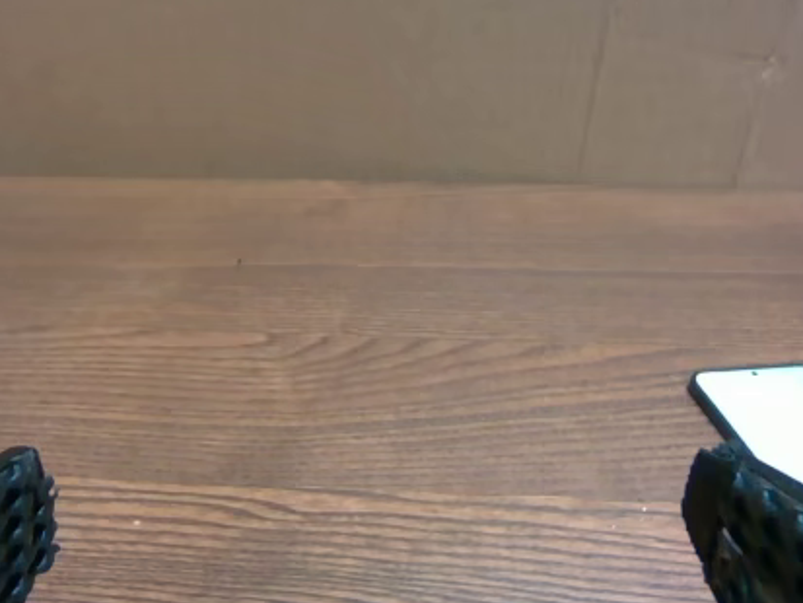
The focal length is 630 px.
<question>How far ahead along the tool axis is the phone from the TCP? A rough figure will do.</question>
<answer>19 cm more.</answer>
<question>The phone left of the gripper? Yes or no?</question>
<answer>no</answer>
